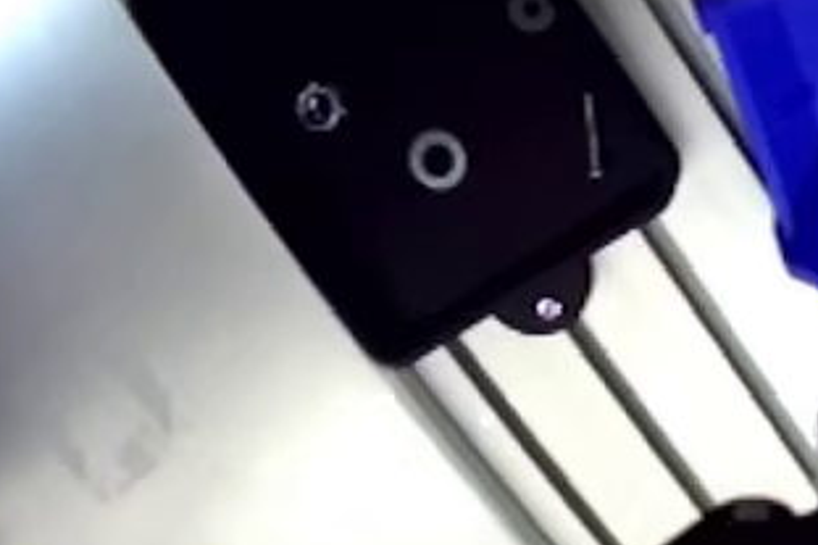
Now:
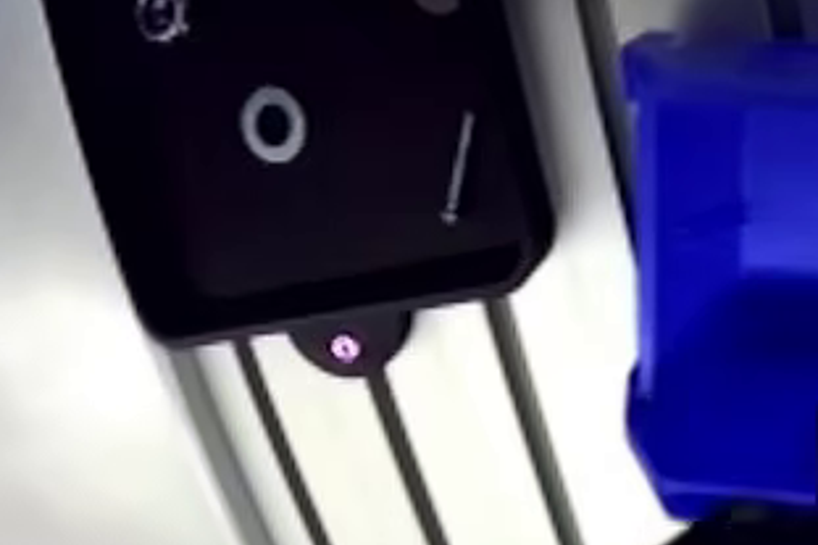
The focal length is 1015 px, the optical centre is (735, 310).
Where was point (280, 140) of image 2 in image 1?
[446, 170]
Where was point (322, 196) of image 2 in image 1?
[492, 199]
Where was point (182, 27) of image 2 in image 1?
[341, 112]
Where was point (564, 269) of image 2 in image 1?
[699, 187]
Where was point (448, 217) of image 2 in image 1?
[595, 173]
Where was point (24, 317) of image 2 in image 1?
[259, 402]
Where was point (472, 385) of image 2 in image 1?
[652, 300]
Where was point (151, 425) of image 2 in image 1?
[397, 445]
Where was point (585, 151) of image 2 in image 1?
[683, 97]
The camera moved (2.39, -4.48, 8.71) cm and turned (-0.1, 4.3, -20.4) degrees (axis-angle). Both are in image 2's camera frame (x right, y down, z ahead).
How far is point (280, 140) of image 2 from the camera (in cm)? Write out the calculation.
In image 1: (446, 170)
Lens distortion: too large to triangulate
Depth by eye ≈ 27.7 cm
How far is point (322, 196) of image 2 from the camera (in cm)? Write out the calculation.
In image 1: (492, 199)
Lens distortion: too large to triangulate
Depth by eye ≈ 28.3 cm
